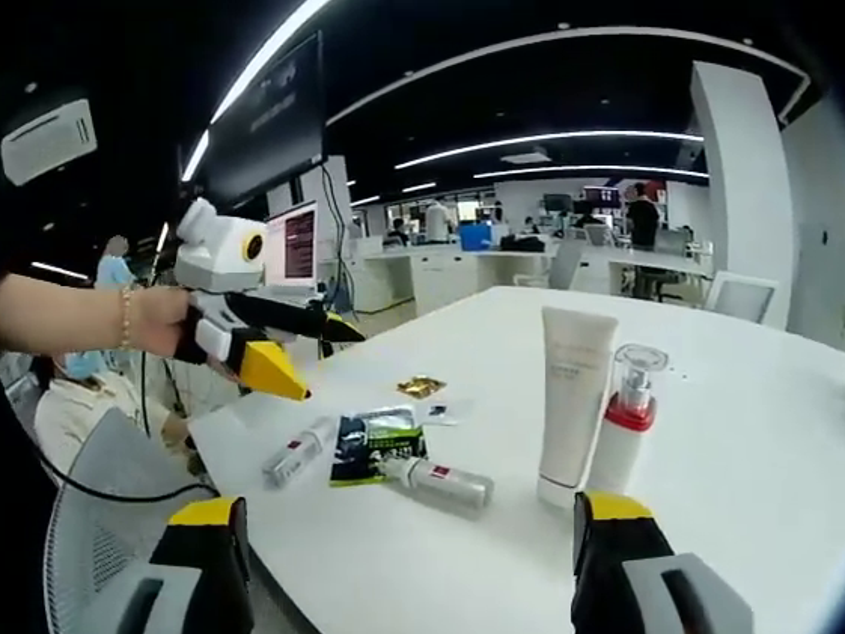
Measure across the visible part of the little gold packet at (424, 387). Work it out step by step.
True span ~ 8.4 cm
Endpoints: (396, 387), (445, 387)
Span in pixels = 445 - 396 = 49 px
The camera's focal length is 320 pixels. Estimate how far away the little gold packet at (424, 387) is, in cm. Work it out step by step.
Distance from the camera = focal length * true span / span in pixels = 320 * 8.4 / 49 = 54.9 cm
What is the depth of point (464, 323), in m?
0.843
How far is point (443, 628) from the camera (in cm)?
17.3
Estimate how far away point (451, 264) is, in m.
2.836
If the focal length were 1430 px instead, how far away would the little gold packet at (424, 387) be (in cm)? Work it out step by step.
Distance from the camera = focal length * true span / span in pixels = 1430 * 8.4 / 49 = 245.1 cm
